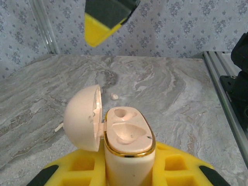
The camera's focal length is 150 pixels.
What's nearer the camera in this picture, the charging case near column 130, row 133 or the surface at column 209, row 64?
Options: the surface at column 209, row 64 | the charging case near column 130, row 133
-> the charging case near column 130, row 133
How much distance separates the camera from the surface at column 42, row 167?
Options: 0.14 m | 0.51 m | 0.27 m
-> 0.27 m
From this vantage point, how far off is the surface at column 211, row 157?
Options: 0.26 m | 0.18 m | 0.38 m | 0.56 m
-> 0.26 m
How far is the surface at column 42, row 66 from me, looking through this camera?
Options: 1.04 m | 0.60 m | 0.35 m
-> 0.60 m
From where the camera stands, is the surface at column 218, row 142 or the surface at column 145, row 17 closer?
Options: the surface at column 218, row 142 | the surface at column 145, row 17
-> the surface at column 218, row 142
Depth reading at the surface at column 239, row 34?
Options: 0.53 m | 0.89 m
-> 0.53 m
